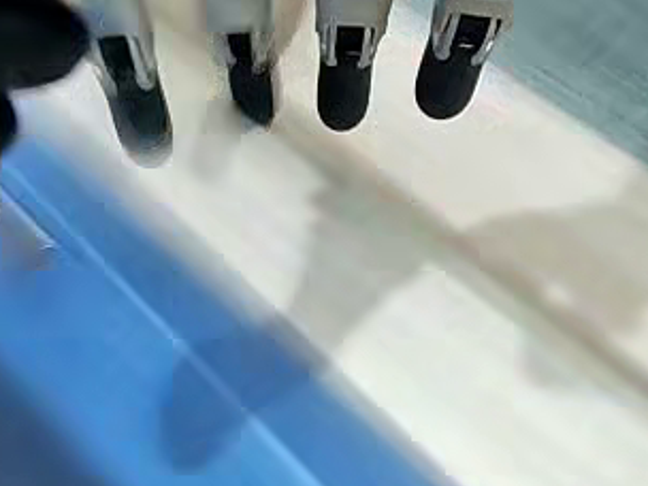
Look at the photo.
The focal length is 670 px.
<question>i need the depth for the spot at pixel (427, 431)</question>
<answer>about 205 mm</answer>
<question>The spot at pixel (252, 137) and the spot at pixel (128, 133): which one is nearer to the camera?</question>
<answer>the spot at pixel (128, 133)</answer>
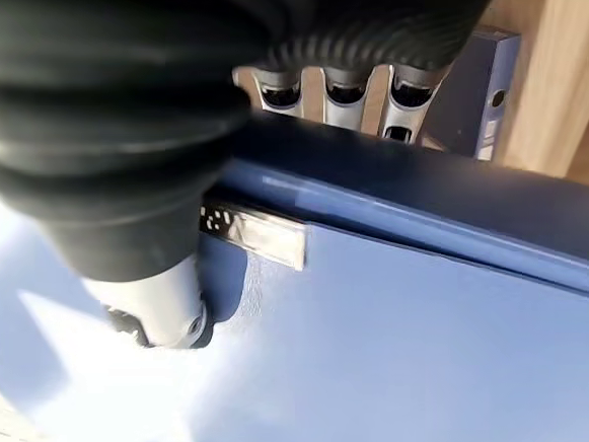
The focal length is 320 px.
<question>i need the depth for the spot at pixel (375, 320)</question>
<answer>about 93 mm</answer>
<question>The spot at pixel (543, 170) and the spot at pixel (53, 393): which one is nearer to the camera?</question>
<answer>the spot at pixel (53, 393)</answer>
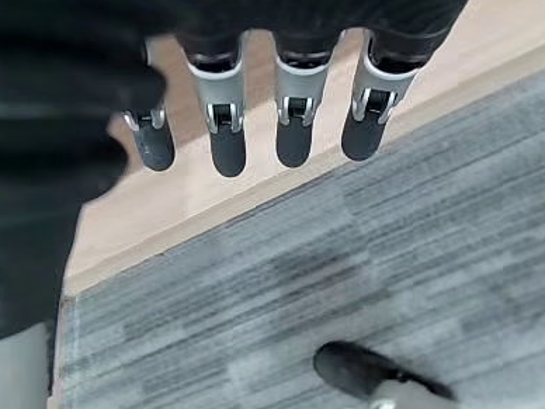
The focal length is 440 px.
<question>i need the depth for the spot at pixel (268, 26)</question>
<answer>about 85 mm</answer>
